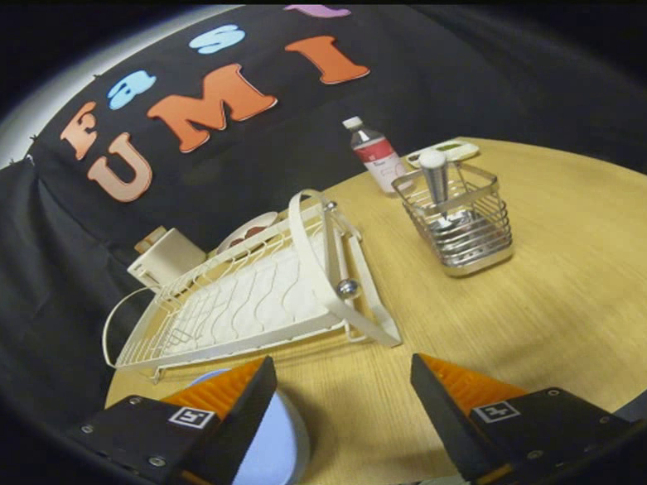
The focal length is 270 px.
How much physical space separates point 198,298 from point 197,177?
46.1cm

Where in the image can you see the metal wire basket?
(461, 221)

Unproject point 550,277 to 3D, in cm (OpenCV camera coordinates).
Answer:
(18.6, 2.7, 16.4)

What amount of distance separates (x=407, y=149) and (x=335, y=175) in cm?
22.9

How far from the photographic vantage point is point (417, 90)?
627 millimetres

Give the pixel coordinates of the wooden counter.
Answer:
(565,290)

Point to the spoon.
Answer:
[436,178]

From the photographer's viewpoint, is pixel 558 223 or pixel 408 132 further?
pixel 408 132

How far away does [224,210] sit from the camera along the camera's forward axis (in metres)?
0.80

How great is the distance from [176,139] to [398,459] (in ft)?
2.96

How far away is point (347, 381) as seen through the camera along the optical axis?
0.18 m

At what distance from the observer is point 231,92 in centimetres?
61.4

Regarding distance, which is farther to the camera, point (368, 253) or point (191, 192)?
point (191, 192)

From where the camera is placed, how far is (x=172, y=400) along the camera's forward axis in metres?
0.08

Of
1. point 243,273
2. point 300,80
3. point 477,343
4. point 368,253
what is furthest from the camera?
point 300,80

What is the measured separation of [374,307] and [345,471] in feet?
0.53

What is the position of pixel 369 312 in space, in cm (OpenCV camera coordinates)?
(4.2, 7.3, 23.7)

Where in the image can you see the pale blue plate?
[277,448]

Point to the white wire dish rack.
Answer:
[258, 290]

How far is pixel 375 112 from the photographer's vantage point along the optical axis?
0.67 m

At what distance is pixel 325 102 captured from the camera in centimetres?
65.0

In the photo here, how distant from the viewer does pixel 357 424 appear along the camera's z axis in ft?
0.48
